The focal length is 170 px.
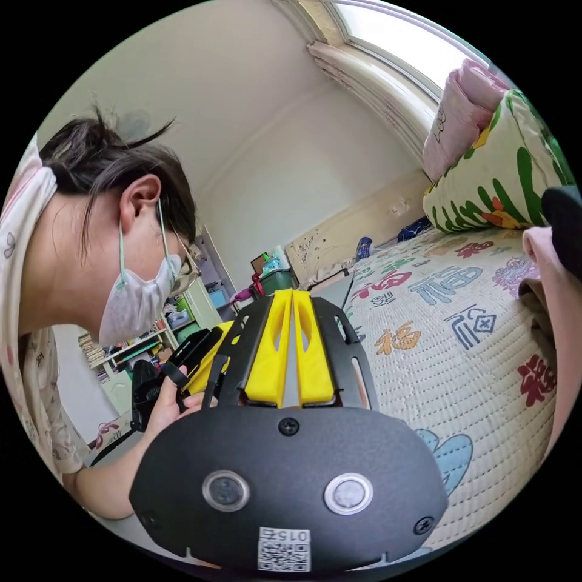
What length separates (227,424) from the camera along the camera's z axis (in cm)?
4.3

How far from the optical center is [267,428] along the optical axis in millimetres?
43

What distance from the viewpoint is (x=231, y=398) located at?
0.181 feet

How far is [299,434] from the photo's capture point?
4.1cm

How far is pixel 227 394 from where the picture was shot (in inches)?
2.21

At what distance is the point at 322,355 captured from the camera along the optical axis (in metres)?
0.073

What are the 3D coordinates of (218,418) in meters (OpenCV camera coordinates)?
(-0.024, 0.040, 0.044)

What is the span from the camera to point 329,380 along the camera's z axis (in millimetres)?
63

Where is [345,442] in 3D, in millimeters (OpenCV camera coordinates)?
(16, 44, 38)

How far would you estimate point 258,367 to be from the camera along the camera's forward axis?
0.068m

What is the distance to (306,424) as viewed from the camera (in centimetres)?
4.4

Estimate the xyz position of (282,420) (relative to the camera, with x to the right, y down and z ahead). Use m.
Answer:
(-0.003, 0.040, 0.046)

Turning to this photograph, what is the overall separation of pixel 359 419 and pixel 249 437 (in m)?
0.035
